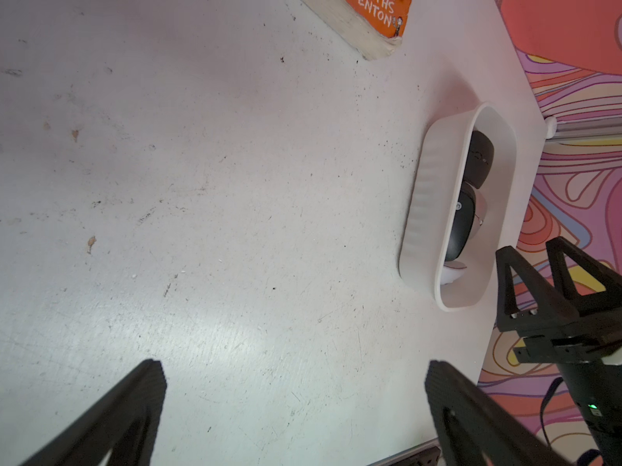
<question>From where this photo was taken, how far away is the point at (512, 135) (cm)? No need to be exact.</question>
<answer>Looks like 37 centimeters.</answer>
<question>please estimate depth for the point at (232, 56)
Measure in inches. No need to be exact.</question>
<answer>Approximately 8 inches.</answer>
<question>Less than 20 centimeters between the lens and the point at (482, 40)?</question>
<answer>no</answer>
